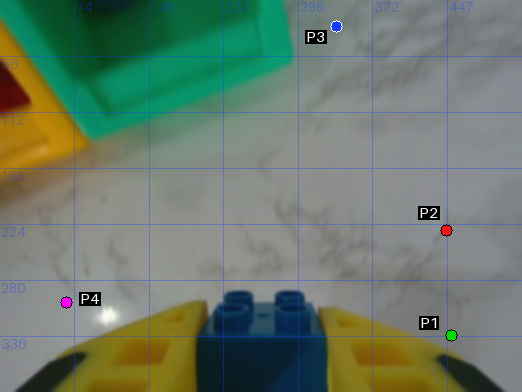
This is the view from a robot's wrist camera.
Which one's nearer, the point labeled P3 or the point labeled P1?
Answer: The point labeled P1
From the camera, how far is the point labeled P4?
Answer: 0.186 metres
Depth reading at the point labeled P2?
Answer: 0.173 metres
